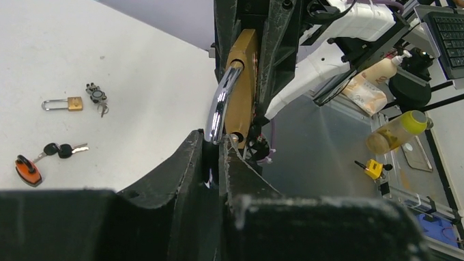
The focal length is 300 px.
the yellow bottle @ <407, 125> max extent - 18.4cm
the yellow bottle @ <407, 125> width across - 7.4cm
the small padlock @ <74, 101> z-depth - 61.5cm
